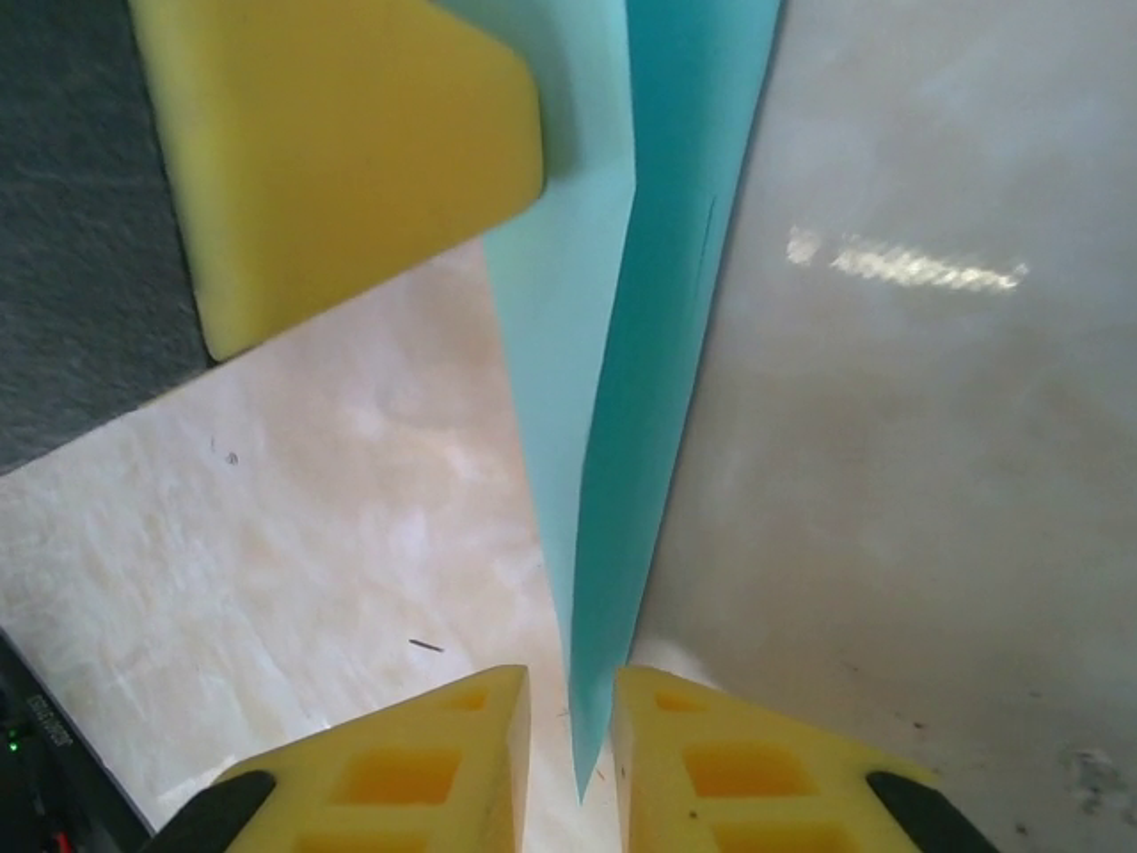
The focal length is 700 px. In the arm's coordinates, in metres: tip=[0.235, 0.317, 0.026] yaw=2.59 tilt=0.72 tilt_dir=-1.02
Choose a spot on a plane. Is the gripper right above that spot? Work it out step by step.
Plane: at (658, 267)
Going straight down, the gripper lands at: (623, 664)
Gap right in the picture ≈ 0.008 m
Gap up in the picture ≈ 0.056 m
Picture right, in the arm's axes = (cos(yaw), sin(yaw)) = (cos(2.59), sin(2.59)) = (-0.852, 0.524)
Picture up, in the arm's axes = (-sin(yaw), cos(yaw)) = (-0.524, -0.852)
Move = gap right * picture right + gap up * picture up = 0.008 * (-0.852, 0.524) + 0.056 * (-0.524, -0.852) = (-0.036, -0.044) m
Goal = tip + move = (0.235, 0.317) + (-0.036, -0.044) = (0.199, 0.273) m
Distance to move = sqrt((-0.036)^2 + (-0.044)^2) = 0.057 m
Lined up (within 0.02 m)? 0.057 >= 0.02, so no
